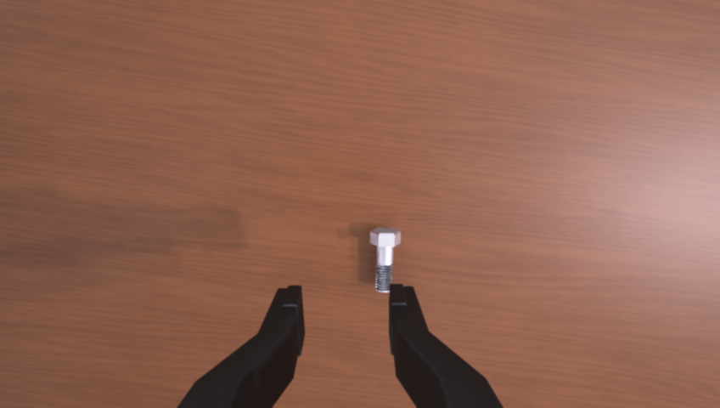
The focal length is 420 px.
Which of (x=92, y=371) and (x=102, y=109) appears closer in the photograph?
(x=102, y=109)

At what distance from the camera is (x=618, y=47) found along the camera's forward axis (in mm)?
236

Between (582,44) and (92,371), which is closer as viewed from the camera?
(582,44)

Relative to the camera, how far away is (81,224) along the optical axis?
0.807 ft

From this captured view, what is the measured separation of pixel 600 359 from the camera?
27.2 centimetres

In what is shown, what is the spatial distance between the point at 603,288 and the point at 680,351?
0.071 meters

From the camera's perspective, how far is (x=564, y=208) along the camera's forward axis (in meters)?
0.253

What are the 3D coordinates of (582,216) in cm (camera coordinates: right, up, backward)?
(13.5, -0.7, -25.4)

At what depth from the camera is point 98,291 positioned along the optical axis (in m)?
0.254

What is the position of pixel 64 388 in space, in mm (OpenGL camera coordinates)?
(-188, -117, -265)

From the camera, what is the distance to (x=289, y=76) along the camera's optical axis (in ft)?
0.768

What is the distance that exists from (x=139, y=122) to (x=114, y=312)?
0.117 metres

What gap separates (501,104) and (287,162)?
0.420ft

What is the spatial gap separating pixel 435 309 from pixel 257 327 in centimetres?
11.2

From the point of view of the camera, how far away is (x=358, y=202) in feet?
0.815

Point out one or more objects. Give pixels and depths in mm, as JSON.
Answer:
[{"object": "bolt", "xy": [385, 255], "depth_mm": 241}]

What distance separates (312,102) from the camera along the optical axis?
0.778 feet
